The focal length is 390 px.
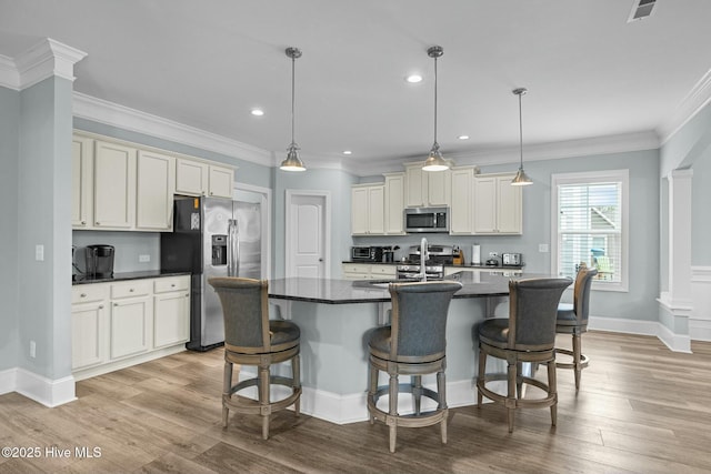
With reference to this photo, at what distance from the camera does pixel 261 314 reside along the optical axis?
2361 mm

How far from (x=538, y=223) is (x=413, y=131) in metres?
2.38

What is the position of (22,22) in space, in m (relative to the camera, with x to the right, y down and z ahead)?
(-2.21, -1.42, 2.56)

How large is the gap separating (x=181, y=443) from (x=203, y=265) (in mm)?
2258

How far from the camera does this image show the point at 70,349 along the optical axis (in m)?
3.07

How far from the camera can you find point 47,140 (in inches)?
118

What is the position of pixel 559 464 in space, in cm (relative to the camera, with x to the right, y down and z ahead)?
(114, 127, 215)

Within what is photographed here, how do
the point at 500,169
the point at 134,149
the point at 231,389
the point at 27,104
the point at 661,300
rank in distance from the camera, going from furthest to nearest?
the point at 500,169 → the point at 661,300 → the point at 134,149 → the point at 27,104 → the point at 231,389

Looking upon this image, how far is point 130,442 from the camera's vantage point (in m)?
2.39

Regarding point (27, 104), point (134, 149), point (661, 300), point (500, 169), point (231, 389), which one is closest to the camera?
point (231, 389)

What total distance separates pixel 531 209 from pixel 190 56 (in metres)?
4.86

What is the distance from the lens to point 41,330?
3.04 m

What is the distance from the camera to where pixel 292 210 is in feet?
20.8

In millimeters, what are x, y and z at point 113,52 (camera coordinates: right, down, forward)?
(-1839, -1404, 2932)

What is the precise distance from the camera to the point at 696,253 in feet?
16.9

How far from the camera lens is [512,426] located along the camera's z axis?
2523 mm

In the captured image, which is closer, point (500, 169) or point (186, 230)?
point (186, 230)

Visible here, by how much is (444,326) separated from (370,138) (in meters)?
3.53

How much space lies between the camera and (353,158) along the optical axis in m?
6.55

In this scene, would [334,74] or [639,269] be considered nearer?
[334,74]

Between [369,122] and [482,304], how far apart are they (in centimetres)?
262

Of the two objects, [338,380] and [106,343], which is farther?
[106,343]

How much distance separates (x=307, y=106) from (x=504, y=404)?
328 cm
